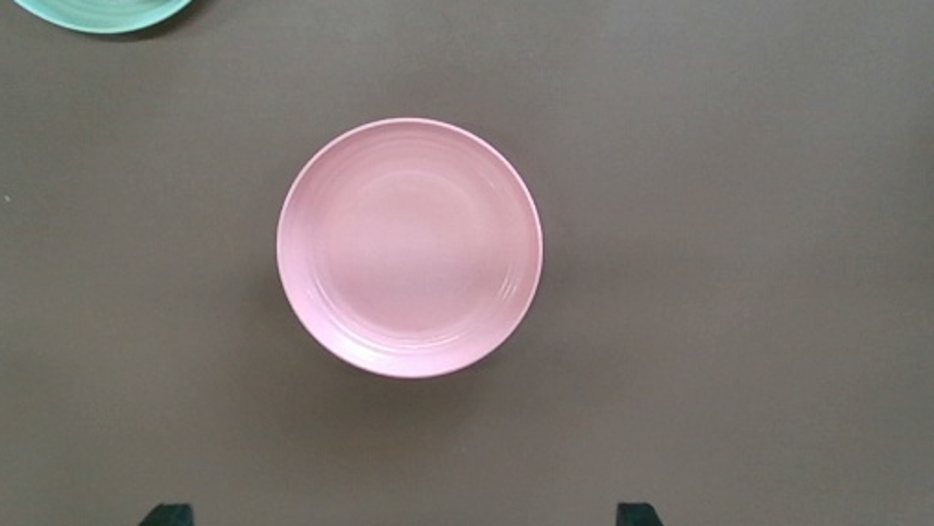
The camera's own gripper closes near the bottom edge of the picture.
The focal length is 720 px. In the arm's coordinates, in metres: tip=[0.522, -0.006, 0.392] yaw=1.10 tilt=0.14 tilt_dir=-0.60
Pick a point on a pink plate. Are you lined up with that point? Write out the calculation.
Pink plate: at (407, 224)
Spot straight below the gripper: (447, 216)
Error right in the picture ~ -0.031 m
Error up in the picture ~ -0.005 m
Picture right, in the arm's axes = (cos(yaw), sin(yaw)) = (cos(1.10), sin(1.10)) = (0.454, 0.891)
Picture up, in the arm's axes = (-sin(yaw), cos(yaw)) = (-0.891, 0.454)
Move = error right * picture right + error up * picture up = -0.031 * (0.454, 0.891) + (-0.005) * (-0.891, 0.454) = (-0.010, -0.030) m
New position = tip + move = (0.522, -0.006) + (-0.010, -0.030) = (0.512, -0.036) m
Length of the move = sqrt((-0.010)**2 + (-0.030)**2) = 0.032 m
Lined up (within 0.02 m)? 0.032 >= 0.02, so no
